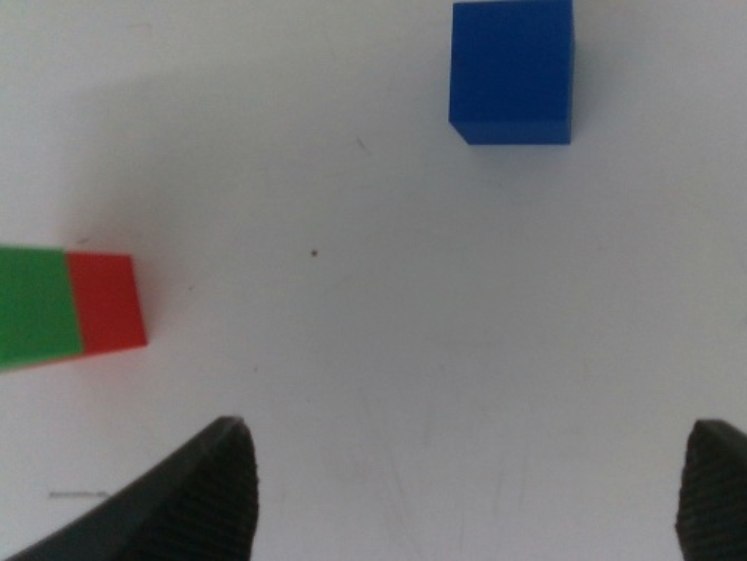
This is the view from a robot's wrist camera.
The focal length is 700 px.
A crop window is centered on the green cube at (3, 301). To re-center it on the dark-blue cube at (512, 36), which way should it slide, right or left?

Right

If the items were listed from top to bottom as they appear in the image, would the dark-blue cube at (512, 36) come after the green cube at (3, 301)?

No

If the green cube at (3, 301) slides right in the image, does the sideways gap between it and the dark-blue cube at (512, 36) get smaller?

Yes

